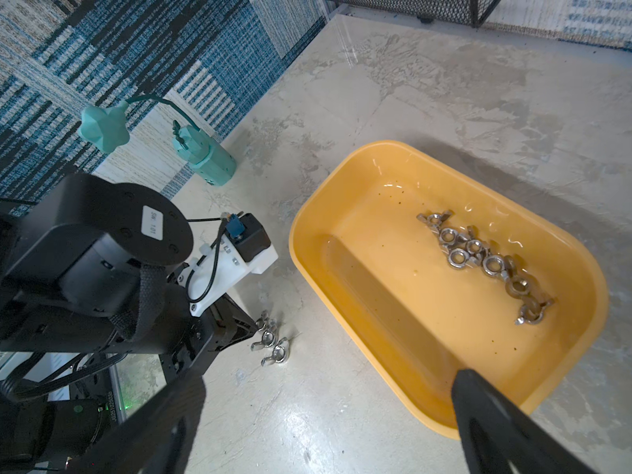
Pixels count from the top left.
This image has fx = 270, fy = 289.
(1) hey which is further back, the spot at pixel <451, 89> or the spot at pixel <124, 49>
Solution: The spot at pixel <124, 49>.
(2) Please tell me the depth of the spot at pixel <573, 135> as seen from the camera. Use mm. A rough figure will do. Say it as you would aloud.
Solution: Two hundred sixty-eight millimetres.
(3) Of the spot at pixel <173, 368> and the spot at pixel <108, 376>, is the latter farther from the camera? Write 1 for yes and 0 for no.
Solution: 1
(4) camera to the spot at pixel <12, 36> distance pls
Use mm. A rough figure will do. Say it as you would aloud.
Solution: Three hundred eighty-three millimetres.
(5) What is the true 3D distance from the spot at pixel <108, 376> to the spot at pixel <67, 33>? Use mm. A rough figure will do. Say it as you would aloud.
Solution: Four hundred eighty-nine millimetres.
